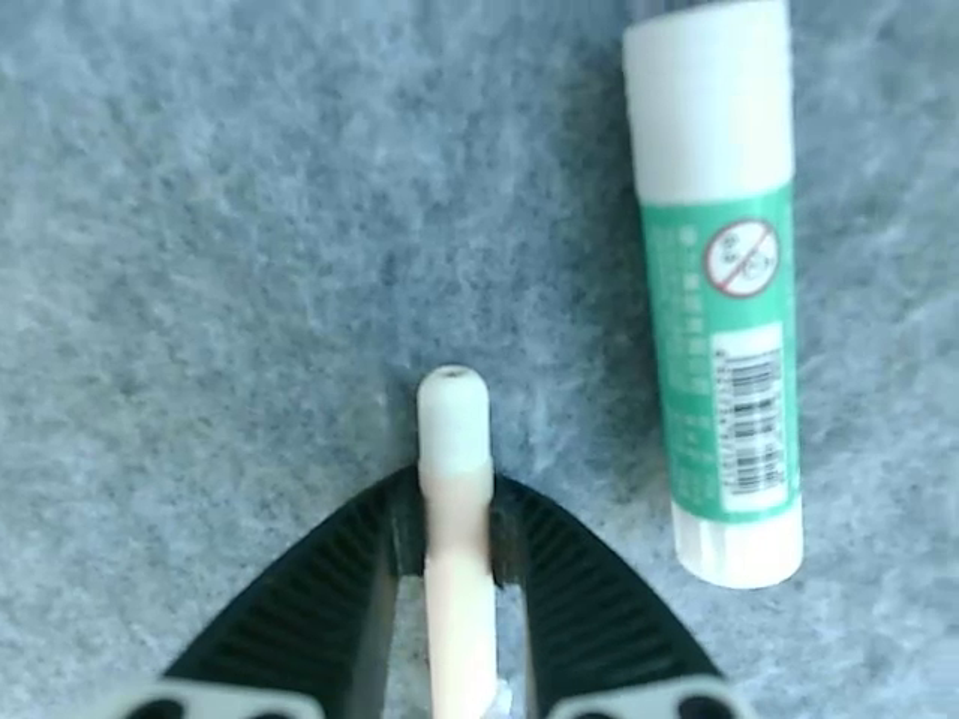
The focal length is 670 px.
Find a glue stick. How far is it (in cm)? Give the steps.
Pixel: (708, 63)
Endpoints: (651, 295), (793, 291)
Span in pixels = √((793 − 651)² + (295 − 291)²) = 142 px
Actual span ≈ 1.8 cm
Depth = focal length × actual span ÷ span in pixels = 670 × 1.8 ÷ 142 = 8.5 cm
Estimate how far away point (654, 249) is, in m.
0.090
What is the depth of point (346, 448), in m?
0.113
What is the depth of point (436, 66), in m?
0.092
